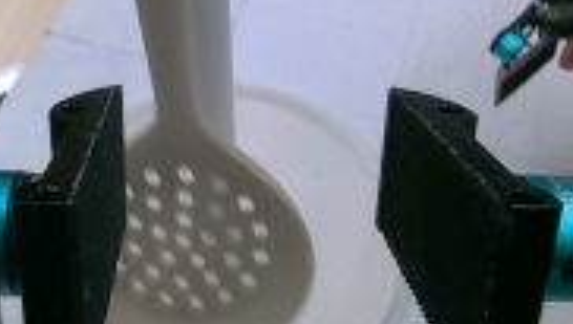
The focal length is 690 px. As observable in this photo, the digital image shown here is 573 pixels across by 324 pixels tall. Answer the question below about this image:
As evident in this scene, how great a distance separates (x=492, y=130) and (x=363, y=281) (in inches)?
5.68

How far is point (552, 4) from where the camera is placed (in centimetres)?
35.2

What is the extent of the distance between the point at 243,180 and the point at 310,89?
0.881 feet

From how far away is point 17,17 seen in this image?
1.651 ft

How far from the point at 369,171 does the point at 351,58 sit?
9.8 centimetres

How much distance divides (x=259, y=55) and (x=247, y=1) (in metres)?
0.052

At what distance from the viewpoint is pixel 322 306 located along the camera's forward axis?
1.279 feet

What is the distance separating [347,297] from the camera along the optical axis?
1.291 ft

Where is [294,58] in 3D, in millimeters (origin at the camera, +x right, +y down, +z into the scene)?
(4, -74, 486)

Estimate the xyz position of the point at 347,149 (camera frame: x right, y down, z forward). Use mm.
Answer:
(37, -9, 438)

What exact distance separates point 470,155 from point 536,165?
15.47 inches

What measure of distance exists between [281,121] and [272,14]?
4.05 inches

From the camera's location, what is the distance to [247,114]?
0.446 metres

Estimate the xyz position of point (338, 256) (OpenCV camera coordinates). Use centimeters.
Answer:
(2.8, 5.3, 40.5)

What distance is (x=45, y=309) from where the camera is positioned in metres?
0.077

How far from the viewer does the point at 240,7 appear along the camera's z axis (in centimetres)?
50.5

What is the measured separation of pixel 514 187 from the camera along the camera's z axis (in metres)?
0.080

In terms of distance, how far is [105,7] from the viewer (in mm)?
499
